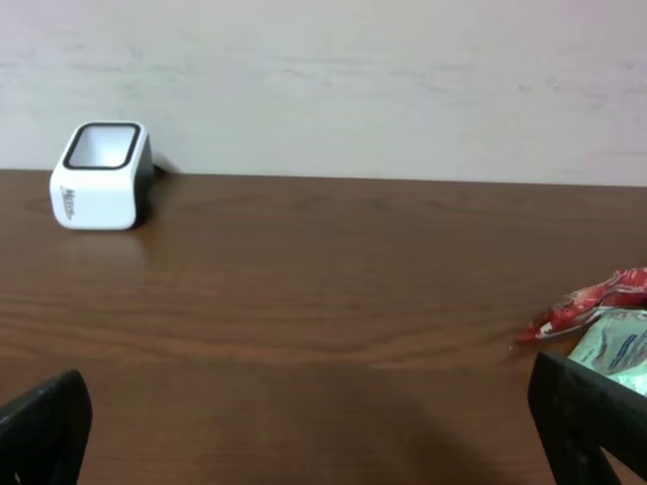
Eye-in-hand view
Looking at point (182, 111) and the packet at (632, 341), the one further back is point (182, 111).
Seen from the camera, point (566, 259) lies at a depth of 46.3 cm.
Taking depth into account, point (182, 111) and the packet at (632, 341) are 52.7 cm apart.
